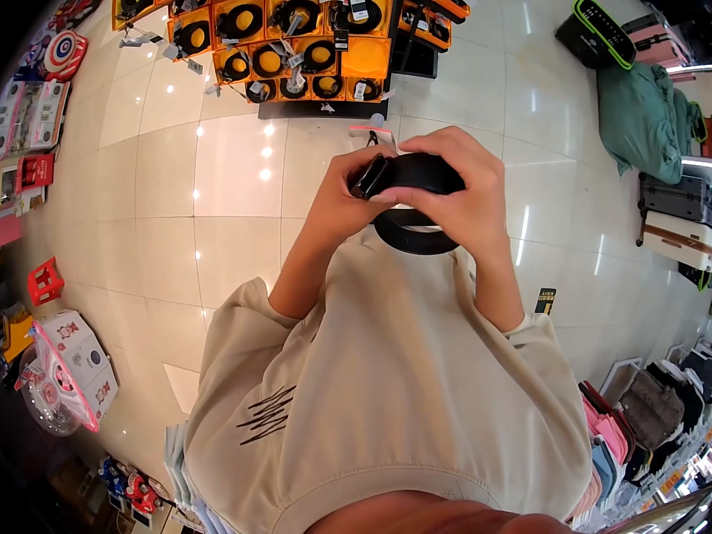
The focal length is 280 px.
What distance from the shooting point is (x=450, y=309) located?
14.41 inches

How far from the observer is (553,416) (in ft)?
0.668

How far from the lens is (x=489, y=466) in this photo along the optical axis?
156 millimetres

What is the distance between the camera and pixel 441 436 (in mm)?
181

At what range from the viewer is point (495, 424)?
0.193m

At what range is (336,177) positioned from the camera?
25.8 centimetres

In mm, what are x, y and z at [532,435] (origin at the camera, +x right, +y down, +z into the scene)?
(164, 161, 183)

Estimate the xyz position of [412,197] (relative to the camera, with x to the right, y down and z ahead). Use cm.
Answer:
(4.8, -6.0, 23.1)

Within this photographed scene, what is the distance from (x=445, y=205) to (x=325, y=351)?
17.4 centimetres

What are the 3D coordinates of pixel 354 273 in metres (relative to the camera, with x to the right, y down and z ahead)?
(-0.003, 0.010, 0.415)

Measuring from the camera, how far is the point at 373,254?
1.508 ft

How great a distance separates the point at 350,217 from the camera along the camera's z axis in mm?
271

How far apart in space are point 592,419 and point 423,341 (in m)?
1.663

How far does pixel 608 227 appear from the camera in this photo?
4.519ft
